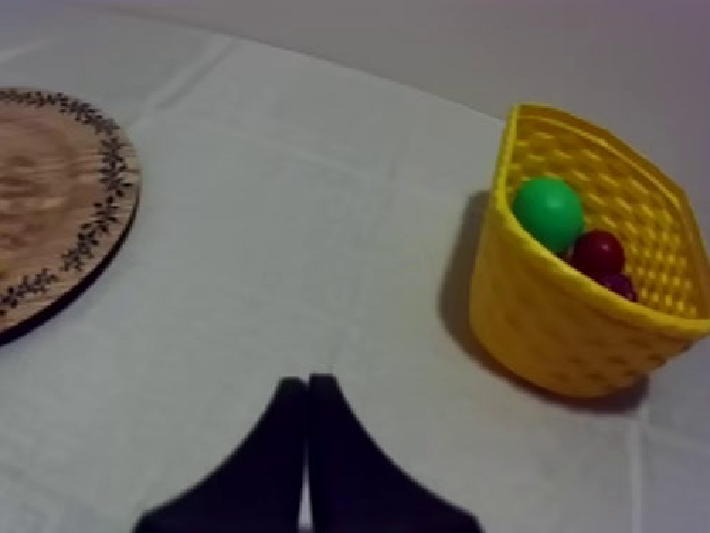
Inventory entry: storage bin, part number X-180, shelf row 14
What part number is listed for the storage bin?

X-180

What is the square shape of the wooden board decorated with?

The board's visible edge is rounded, not square, and it is decorated with a dark leafy pattern.

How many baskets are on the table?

One basket

Which is the closer of the two, the spot at pixel 170,435 or the spot at pixel 184,236?

The spot at pixel 170,435.

Tell me if the wooden board near 108,170 is beyond 160 mm from the camera. Write 1 for yes and 0 for no.

1

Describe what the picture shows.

A yellow basket holding a green ball-shaped item and dark red round items sits on a white surface, with a round patterned wooden board on the left and dark gripper fingers at the bottom.

